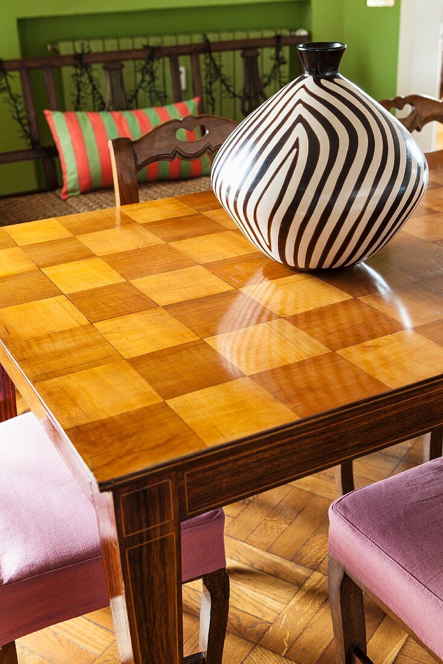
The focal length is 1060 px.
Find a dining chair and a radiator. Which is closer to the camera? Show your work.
Dining chair: pixel (163, 150), depth ≈ 268.1 cm
Radiator: pixel (164, 72), depth ≈ 423.2 cm
Compare the depths: 268.1 < 423.2
Closer to the camera: dining chair
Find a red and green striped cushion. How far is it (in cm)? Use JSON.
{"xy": [94, 148], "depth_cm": 377.6}
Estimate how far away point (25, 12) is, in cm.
390.6
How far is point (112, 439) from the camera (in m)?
1.814
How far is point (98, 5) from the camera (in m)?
4.025
